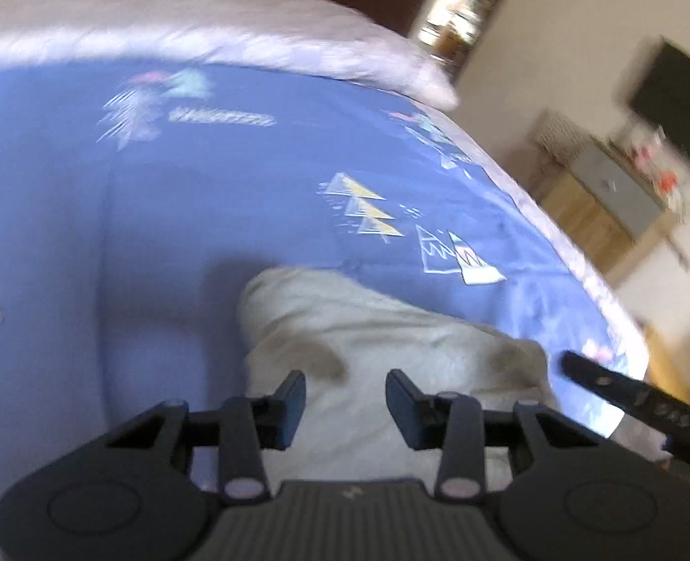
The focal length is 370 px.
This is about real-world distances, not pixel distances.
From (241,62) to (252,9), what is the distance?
13.07 inches

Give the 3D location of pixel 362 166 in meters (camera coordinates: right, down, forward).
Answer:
(0.027, -0.179, 0.547)

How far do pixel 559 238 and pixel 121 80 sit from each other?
0.918m

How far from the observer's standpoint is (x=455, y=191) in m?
0.604

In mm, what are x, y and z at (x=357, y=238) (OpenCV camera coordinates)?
(15, -48, 416)

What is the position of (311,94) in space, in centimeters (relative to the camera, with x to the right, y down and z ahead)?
(-7.2, -39.2, 69.0)

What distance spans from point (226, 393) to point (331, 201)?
28.5 cm

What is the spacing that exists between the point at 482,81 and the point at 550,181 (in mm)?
746

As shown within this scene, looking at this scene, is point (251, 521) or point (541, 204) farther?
point (541, 204)

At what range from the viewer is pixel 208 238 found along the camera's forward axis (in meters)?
0.332

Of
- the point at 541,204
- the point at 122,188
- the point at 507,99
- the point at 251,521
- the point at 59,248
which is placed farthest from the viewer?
the point at 507,99

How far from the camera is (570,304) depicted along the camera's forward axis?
498mm

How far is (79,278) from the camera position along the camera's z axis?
246 millimetres

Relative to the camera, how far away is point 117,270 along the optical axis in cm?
26.7

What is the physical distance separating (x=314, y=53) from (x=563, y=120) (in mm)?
1183

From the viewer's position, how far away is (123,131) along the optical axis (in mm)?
399

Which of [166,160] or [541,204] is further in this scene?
[541,204]

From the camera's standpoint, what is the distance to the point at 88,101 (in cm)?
41.7

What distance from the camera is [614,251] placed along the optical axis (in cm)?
94.1

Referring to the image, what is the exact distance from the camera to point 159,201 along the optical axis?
13.37 inches

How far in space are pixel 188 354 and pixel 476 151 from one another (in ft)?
2.706

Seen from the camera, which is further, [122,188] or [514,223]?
[514,223]

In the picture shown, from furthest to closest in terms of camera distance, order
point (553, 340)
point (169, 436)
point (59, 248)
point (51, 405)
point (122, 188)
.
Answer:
point (553, 340)
point (122, 188)
point (59, 248)
point (51, 405)
point (169, 436)
